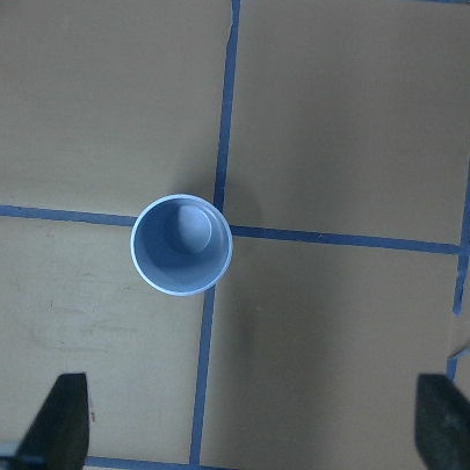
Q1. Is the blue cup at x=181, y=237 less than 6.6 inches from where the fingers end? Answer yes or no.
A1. No

